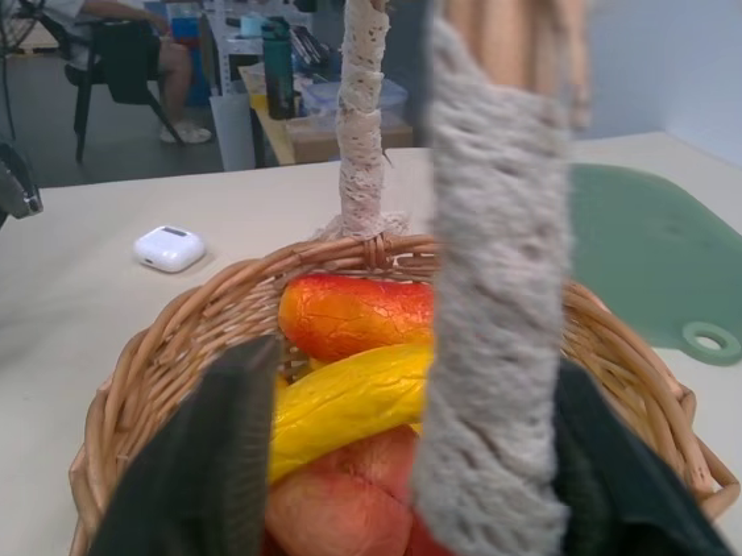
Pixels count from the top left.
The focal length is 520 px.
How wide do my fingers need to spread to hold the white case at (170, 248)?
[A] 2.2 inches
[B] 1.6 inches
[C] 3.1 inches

[A] 2.2 inches

